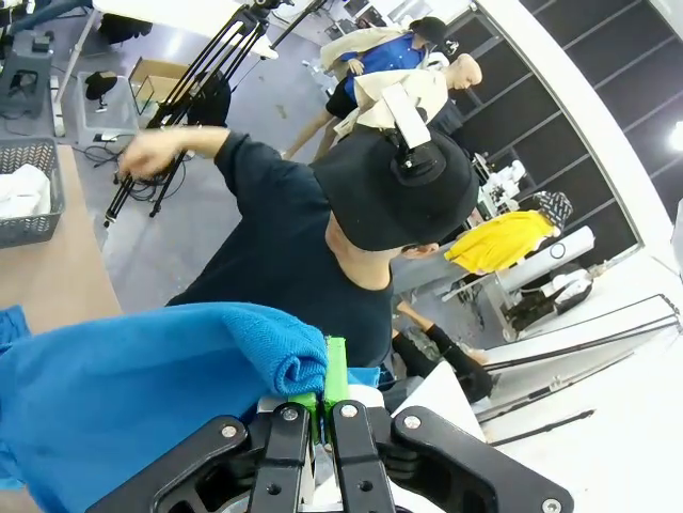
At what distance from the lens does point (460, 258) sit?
251.4 cm

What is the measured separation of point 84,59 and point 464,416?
326.8 cm

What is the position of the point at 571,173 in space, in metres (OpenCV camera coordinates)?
(3.785, -1.536, 5.504)

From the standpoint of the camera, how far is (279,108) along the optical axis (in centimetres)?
357.6

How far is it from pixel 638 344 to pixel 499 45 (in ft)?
18.572

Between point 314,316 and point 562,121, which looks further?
point 562,121

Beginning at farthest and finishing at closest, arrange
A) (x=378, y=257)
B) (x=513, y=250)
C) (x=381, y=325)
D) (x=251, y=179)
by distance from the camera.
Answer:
(x=513, y=250), (x=251, y=179), (x=381, y=325), (x=378, y=257)

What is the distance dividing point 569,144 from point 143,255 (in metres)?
6.294

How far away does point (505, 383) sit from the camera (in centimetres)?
325.9

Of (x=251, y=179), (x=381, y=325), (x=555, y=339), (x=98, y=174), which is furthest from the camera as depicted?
(x=555, y=339)

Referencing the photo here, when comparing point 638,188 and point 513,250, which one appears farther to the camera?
point 638,188

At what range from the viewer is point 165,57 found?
275.6 centimetres

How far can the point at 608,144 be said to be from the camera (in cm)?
502.8

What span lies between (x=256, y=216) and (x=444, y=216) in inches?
17.04

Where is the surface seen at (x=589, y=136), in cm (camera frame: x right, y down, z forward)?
(404.2, -213.0, 518.3)

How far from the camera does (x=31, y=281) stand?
648 mm

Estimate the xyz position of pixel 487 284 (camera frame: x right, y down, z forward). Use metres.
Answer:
(2.146, 0.264, 5.468)

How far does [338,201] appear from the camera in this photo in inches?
21.14

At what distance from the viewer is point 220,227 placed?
2328mm

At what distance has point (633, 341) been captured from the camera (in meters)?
2.458

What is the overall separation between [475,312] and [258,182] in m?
4.306

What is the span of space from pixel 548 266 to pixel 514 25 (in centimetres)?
423.0

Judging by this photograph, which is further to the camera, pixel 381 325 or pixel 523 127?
pixel 523 127
